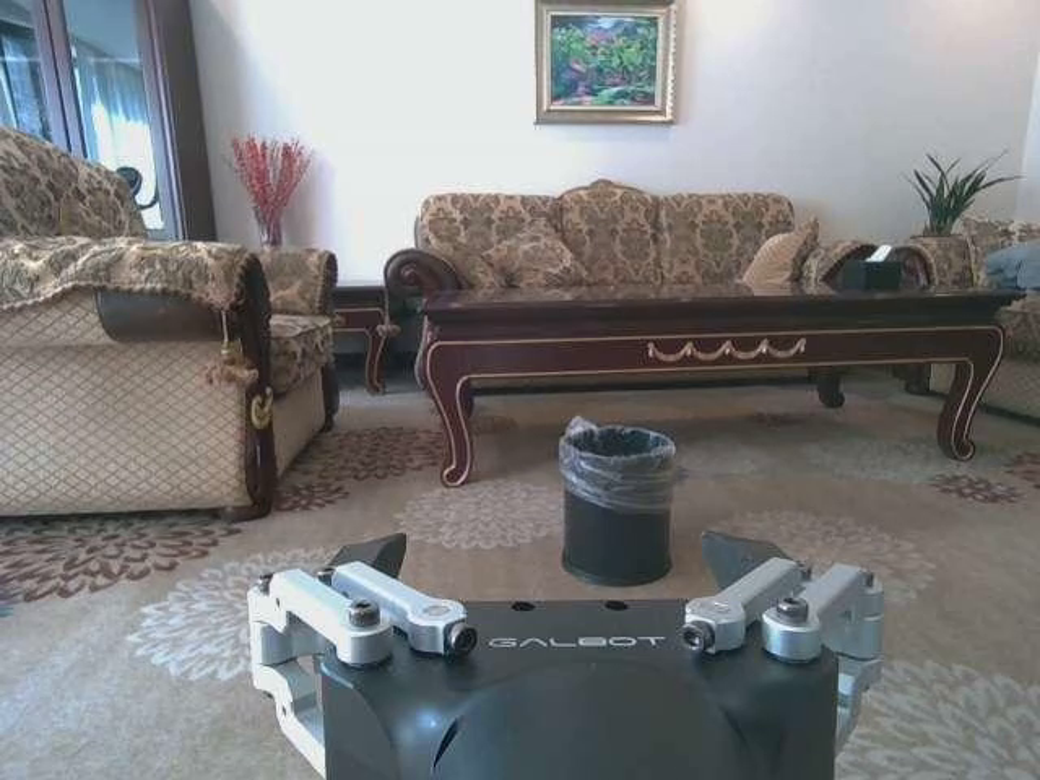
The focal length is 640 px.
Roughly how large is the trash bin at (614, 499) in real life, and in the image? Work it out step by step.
Actual size ≈ 33.9 cm
Edge pixels: (611, 583), (618, 426)
Size in pixels = √((618 − 611)² + (583 − 426)²) = 157 px
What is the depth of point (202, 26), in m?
3.322
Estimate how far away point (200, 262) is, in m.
1.311
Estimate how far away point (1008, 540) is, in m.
1.393
